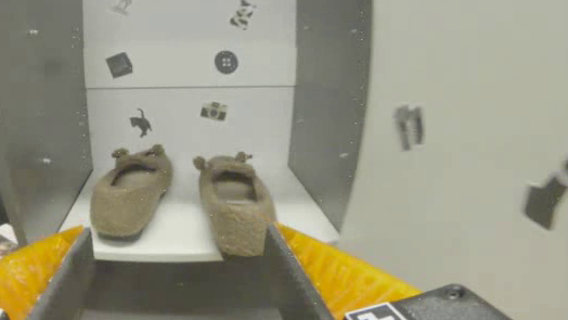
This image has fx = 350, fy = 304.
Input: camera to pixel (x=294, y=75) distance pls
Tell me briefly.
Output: Roughly 58.0 centimetres from the viewpoint.
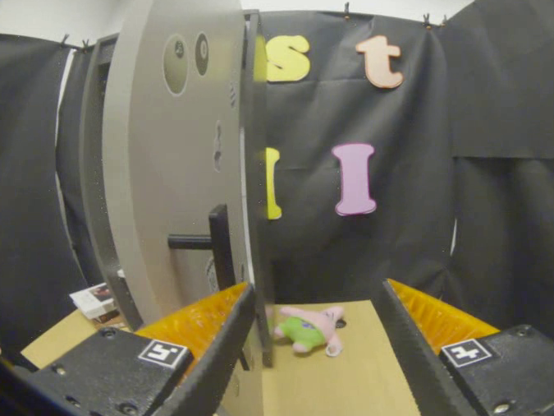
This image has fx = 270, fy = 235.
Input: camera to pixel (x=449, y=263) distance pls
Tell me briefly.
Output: Roughly 101.8 centimetres from the viewpoint.
